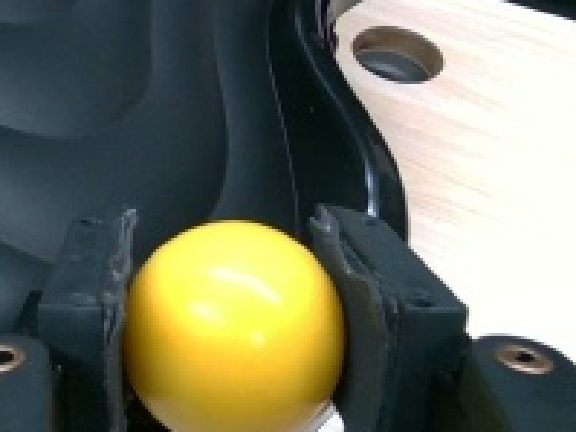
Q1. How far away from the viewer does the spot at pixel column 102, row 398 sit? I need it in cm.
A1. 7 cm

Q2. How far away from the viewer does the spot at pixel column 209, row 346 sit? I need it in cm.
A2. 8 cm

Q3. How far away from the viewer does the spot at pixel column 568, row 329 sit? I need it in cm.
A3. 27 cm

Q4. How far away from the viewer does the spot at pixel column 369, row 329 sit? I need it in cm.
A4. 8 cm

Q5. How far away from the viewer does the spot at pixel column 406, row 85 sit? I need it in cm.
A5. 35 cm

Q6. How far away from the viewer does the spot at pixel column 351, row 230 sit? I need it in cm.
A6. 10 cm

